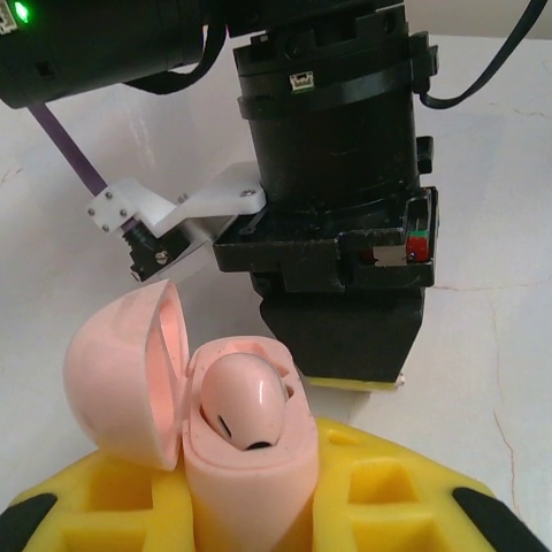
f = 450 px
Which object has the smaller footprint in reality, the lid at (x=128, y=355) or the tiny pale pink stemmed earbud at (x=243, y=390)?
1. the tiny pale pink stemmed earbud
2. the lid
1
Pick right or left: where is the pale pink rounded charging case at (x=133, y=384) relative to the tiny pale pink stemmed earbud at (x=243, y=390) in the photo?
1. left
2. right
1
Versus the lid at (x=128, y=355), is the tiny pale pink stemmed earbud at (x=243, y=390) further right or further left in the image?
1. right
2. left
1
